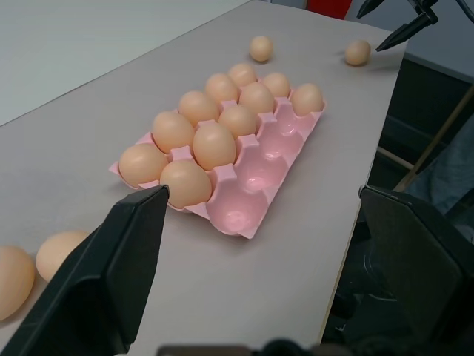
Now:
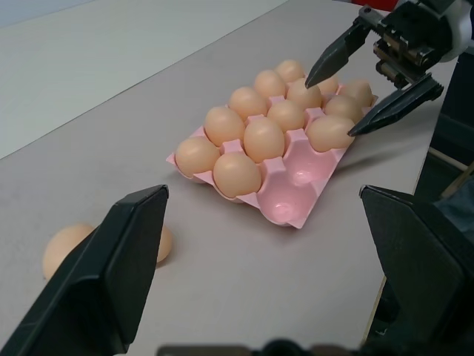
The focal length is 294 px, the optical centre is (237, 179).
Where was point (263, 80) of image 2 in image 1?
[214, 84]
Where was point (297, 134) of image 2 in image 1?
[248, 140]
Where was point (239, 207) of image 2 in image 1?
[188, 218]
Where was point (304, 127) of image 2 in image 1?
[255, 133]
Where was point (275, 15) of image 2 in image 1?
[229, 18]
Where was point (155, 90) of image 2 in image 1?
[101, 93]
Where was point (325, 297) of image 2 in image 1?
[278, 308]
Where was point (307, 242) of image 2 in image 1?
[260, 252]
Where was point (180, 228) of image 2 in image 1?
hidden
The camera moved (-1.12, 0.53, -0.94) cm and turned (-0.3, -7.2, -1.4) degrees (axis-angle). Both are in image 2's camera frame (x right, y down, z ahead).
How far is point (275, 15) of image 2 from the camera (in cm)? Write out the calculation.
Match in image 1: (229, 18)
Lens distortion: small
Without the rotation = (229, 18) rotated by (0.3, 7.2, 1.4) degrees = (270, 15)
Shift in x = 270 − 275 = -5 px, too small to triangulate
Estimated depth ≈ 62.3 cm
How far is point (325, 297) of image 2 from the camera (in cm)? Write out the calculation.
Match in image 1: (278, 308)
Lens distortion: small
Without the rotation = (278, 308) rotated by (0.3, 7.2, 1.4) degrees = (313, 311)
Shift in y = 311 − 297 = 14 px
Pixels from centre = 311 − 179 = 132 px
Depth = (focal length × move down − pixels from centre × move ahead) ÷ shift = (294 × 0.53 − 132 × (-0.94)) ÷ 14 = (155.82 − (-124.08)) ÷ 14 = 279.9 ÷ 14 = 20.0 cm
